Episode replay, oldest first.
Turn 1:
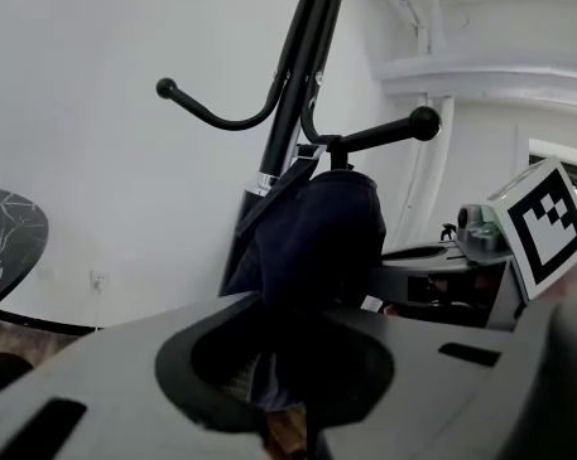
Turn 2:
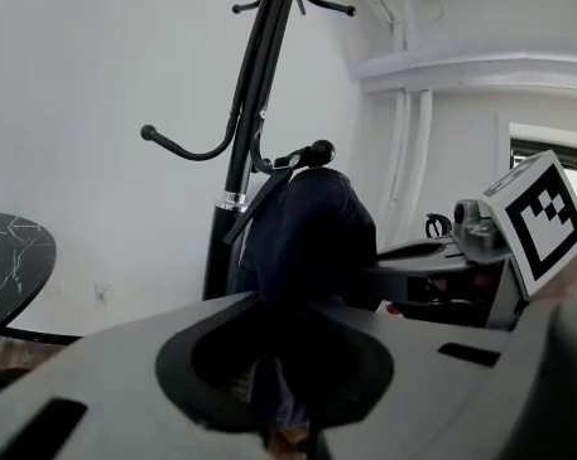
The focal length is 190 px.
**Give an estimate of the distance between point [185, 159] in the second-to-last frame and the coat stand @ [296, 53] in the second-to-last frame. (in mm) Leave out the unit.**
653

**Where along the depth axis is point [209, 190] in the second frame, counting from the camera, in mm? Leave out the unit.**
816

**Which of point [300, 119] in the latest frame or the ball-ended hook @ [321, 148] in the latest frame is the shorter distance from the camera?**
ball-ended hook @ [321, 148] in the latest frame

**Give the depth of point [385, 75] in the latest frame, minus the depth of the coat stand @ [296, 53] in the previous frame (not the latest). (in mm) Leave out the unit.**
992

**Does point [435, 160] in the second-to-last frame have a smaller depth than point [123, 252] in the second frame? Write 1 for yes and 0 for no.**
0

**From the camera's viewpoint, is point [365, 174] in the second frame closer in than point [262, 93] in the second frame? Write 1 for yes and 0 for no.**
0

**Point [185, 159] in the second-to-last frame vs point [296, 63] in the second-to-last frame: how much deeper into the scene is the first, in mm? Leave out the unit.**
492

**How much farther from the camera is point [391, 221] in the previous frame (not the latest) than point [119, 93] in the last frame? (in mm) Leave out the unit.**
932

